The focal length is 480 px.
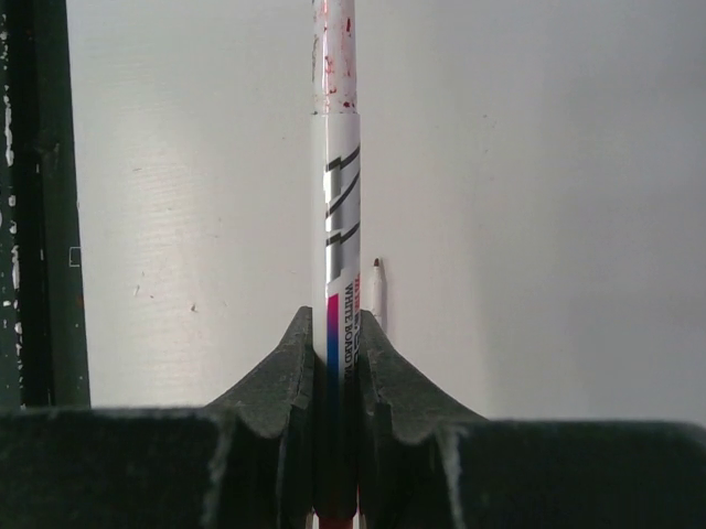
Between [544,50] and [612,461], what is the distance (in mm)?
319

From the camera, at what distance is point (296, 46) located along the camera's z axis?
0.991ft

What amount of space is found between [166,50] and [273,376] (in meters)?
0.29

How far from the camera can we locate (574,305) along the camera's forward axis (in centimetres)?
28.0

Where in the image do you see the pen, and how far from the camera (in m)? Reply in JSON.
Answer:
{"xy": [341, 209], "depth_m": 0.094}

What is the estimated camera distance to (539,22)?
299mm

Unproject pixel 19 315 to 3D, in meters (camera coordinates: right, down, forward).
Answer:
(-0.207, 0.032, 0.288)

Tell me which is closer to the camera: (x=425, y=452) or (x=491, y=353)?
(x=425, y=452)

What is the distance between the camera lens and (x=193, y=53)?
304 mm

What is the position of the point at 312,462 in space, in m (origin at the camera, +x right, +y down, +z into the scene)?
(-0.008, 0.041, 0.099)

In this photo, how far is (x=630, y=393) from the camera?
0.27m

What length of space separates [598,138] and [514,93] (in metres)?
0.06

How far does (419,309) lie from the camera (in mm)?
283

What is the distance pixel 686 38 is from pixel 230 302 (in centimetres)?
32.5

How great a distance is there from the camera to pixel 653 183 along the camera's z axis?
28.7cm

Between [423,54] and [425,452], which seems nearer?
[425,452]

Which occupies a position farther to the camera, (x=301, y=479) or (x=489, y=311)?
(x=489, y=311)

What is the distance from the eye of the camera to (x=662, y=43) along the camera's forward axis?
29.5cm
